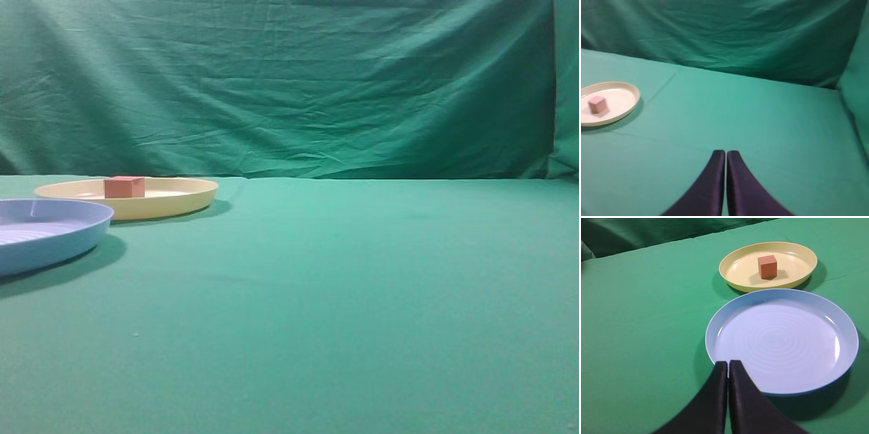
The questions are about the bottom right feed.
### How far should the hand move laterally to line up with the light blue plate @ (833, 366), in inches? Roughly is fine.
right: 5 in

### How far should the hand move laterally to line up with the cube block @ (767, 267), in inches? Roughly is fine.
right: 3 in

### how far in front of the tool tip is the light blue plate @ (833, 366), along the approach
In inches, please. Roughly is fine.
5 in

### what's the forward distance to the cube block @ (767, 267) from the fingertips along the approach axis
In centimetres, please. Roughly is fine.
35 cm

